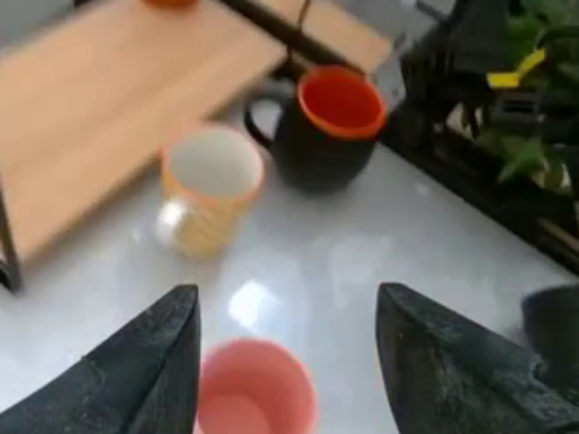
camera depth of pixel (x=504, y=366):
7.6 cm
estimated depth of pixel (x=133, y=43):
64.1 cm
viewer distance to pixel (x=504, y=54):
57.2 cm
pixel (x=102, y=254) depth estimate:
53.8 cm
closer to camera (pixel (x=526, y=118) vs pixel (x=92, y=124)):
pixel (x=526, y=118)
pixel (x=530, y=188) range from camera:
69.9 cm
